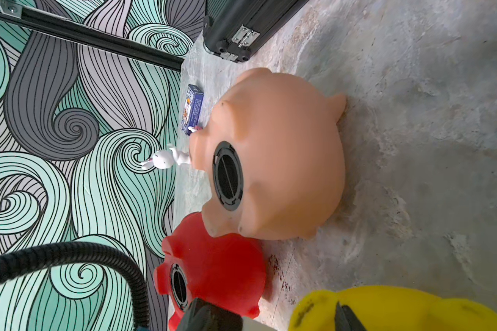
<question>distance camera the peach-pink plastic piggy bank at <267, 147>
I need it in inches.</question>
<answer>Around 5.7 in.</answer>
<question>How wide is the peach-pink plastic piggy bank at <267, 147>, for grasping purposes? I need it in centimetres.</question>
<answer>Around 11.0 cm.</answer>
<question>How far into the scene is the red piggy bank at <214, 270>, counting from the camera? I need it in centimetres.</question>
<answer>Around 23.7 cm.</answer>
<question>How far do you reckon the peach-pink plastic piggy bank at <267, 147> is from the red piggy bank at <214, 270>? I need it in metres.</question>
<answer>Around 0.142 m.</answer>
